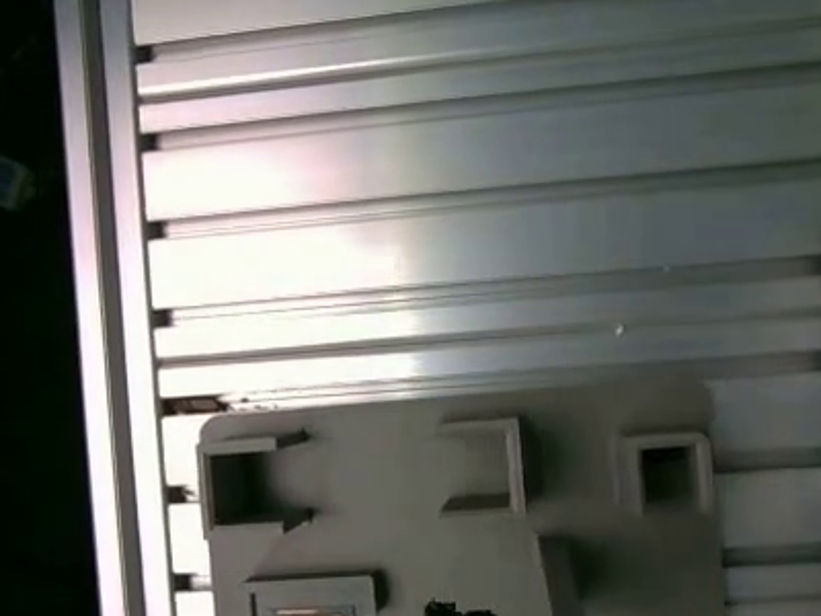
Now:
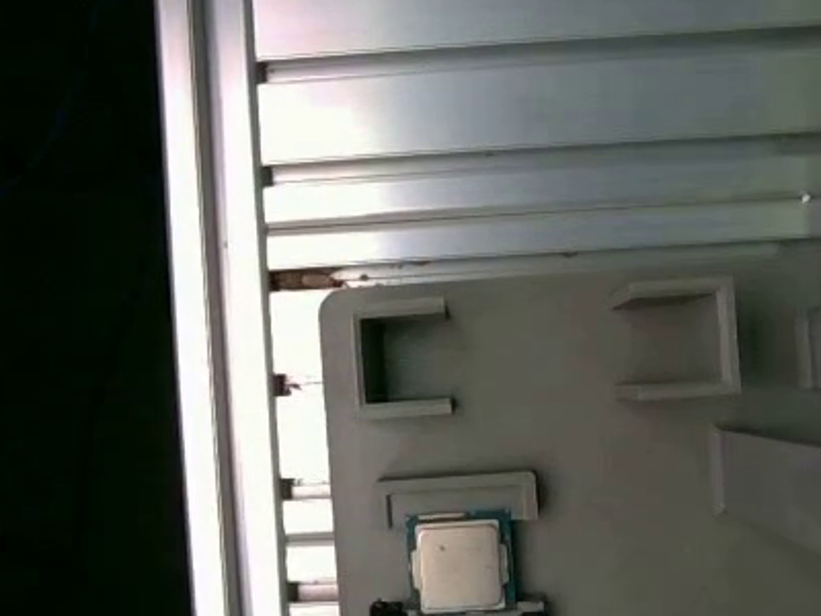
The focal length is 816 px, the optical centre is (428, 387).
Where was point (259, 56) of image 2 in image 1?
[151, 218]
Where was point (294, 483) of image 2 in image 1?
[189, 575]
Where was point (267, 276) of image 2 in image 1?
[161, 404]
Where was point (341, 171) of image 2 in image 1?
[222, 312]
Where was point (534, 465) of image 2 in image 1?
[374, 569]
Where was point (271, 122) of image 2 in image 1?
[160, 274]
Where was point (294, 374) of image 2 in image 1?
[187, 484]
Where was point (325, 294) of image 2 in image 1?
[205, 420]
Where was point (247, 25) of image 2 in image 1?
[140, 195]
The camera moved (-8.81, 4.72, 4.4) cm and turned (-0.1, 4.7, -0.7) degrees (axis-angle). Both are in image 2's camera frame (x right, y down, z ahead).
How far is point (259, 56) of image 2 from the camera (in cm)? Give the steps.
In image 1: (151, 218)
Lens distortion: small
Corrected for the turn = (151, 218) rotated by (0.1, -4.7, 0.7) degrees = (76, 207)
Shift in x = 76 - 259 = -183 px
Pixels from centre = 76 - 428 = -352 px
Depth = (focal length * move right - pixels from centre * move ahead) / shift = (816 * (-8.81) - (-352) * 4.4) / (-183) = (-7188.96 - (-1548.8)) / (-183) = -5640.16 / (-183) = 30.8 cm
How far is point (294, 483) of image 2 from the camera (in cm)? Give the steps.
In image 1: (189, 575)
Lens distortion: small
Corrected for the turn = (189, 575) rotated by (0.1, -4.7, 0.7) degrees = (112, 575)
Shift in x = 112 - 294 = -182 px
Pixels from centre = 112 - 428 = -316 px
Depth = (focal length * move right - pixels from centre * move ahead) / shift = (816 * (-8.81) - (-316) * 4.4) / (-182) = (-7188.96 - (-1390.4)) / (-182) = -5798.56 / (-182) = 31.9 cm
